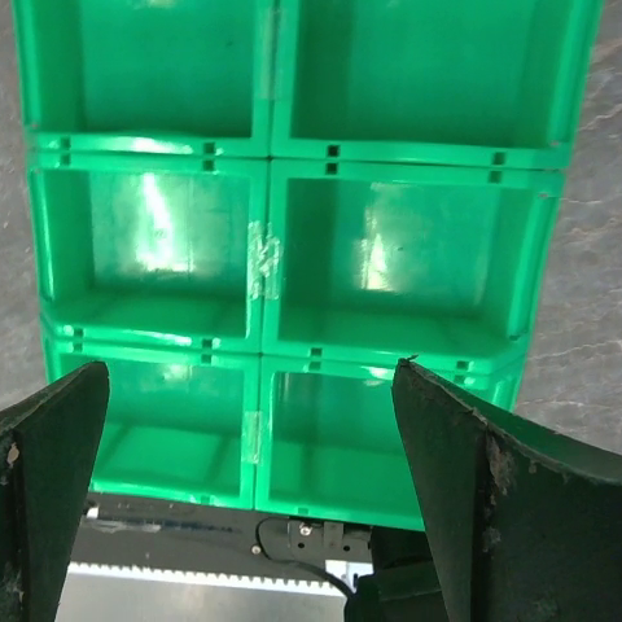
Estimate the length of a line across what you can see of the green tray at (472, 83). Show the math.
Physical size ≈ 17.8 cm
Edges: (276, 84), (583, 84)
Size in pixels = 583 - 276 = 307 px
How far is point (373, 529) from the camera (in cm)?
42.3
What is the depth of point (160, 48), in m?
0.350
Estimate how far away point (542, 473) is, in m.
0.074
